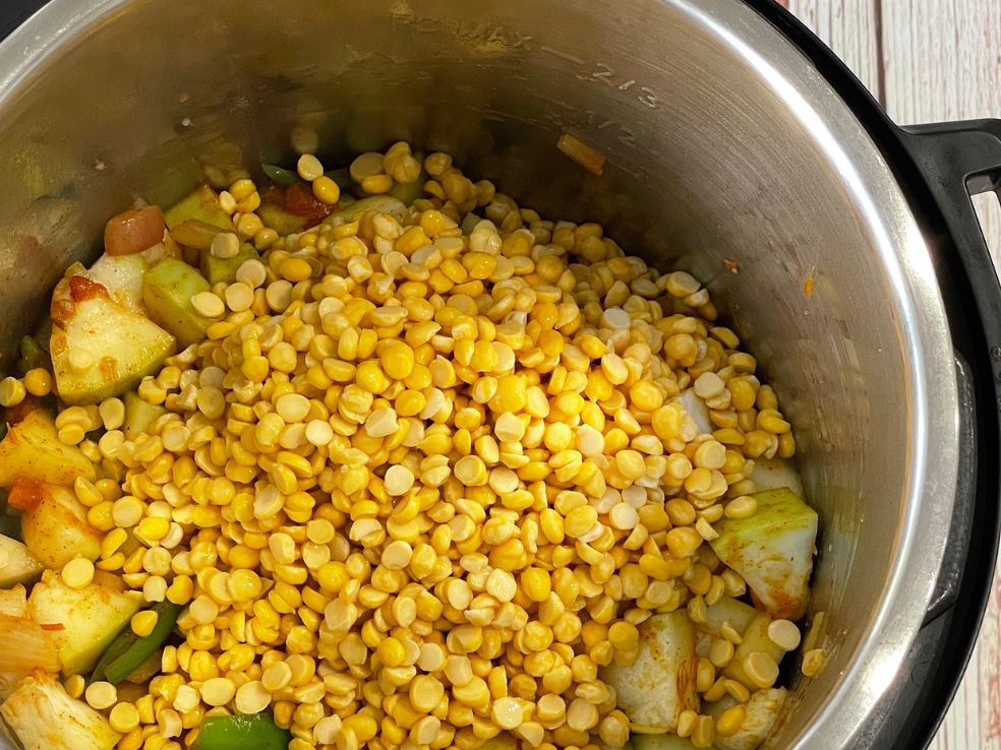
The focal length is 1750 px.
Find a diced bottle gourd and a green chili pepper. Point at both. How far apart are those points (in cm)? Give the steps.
Diced bottle gourd: at (773, 551), depth ≈ 43.4 cm
Green chili pepper: at (243, 738), depth ≈ 43.7 cm
Offset in the image plane ≈ 14.0 cm
Depth offset = 43.7 - 43.4 = 0.3 cm
Straight-line distance = sqrt(offset in the image plane^2 + depth offset^2) = sqrt(14.0^2 + 0.3^2) = 14.0 cm
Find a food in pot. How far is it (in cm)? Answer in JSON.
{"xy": [384, 540], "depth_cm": 43.7}
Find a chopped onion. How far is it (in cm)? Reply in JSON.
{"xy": [16, 646], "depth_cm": 42.5}
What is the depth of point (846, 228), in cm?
40.7
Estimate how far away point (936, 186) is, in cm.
43.1
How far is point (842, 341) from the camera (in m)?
0.42
